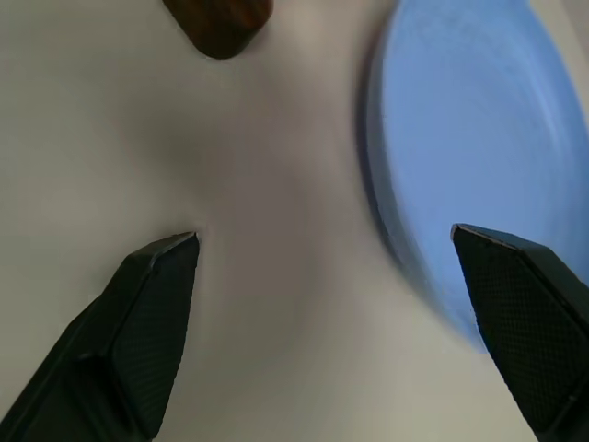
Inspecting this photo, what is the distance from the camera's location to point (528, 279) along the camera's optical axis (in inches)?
2.74

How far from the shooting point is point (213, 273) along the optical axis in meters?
0.11

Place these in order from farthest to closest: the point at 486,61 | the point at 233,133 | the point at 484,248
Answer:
the point at 486,61
the point at 233,133
the point at 484,248

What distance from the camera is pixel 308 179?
0.14m

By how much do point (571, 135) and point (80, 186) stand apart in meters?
0.29

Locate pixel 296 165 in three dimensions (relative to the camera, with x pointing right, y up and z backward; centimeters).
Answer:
(0.3, 2.1, -13.6)

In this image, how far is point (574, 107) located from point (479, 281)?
0.770ft

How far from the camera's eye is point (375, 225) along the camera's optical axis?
15.4cm

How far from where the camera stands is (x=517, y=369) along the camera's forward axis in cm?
7.4

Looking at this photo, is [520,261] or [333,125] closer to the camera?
[520,261]

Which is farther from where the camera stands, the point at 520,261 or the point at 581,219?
the point at 581,219

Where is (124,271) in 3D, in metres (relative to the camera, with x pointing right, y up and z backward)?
(-0.033, -0.010, -0.071)

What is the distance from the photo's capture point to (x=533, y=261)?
0.07 metres

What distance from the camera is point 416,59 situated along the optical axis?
0.17 metres

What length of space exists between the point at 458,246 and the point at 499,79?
0.583ft

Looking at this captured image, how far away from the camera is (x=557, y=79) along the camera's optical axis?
242 mm

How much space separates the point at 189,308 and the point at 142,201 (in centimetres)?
3.4

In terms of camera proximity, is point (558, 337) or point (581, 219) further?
point (581, 219)

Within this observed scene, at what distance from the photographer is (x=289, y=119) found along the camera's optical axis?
0.14 metres

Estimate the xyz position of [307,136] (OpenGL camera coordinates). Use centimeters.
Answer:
(0.7, 3.2, -14.0)

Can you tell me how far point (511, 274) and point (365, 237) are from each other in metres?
0.08

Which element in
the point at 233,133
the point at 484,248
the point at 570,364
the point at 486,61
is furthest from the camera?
the point at 486,61
